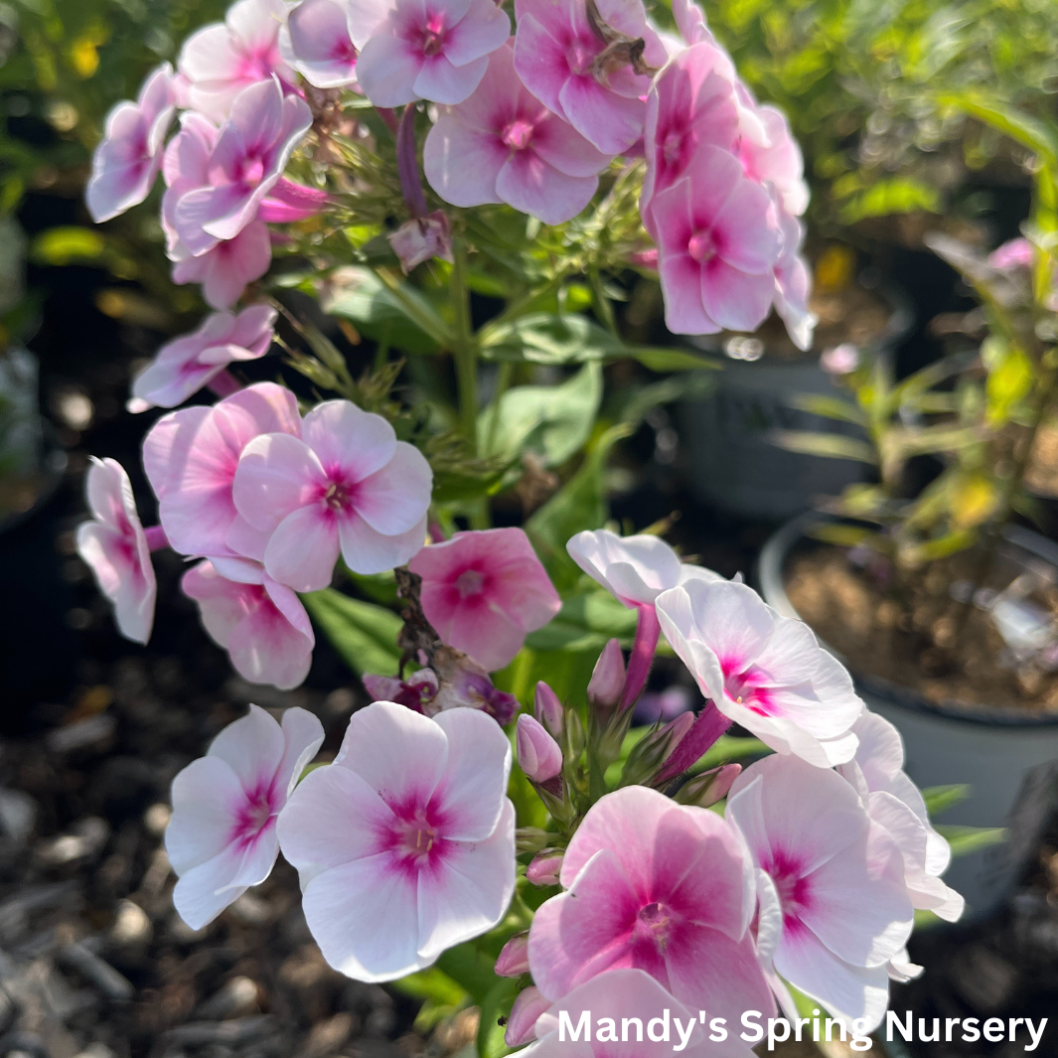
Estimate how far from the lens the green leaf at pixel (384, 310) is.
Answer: Around 212 mm.
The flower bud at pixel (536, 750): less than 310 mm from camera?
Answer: Yes
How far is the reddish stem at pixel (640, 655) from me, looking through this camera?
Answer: Around 170 mm.
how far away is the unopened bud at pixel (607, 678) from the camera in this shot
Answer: Approximately 165 mm.
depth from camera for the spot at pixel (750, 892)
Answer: Maybe 132 mm.
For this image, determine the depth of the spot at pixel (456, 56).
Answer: It's about 162 mm away.
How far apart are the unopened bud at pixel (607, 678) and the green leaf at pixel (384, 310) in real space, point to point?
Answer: Somewhere around 76 mm.
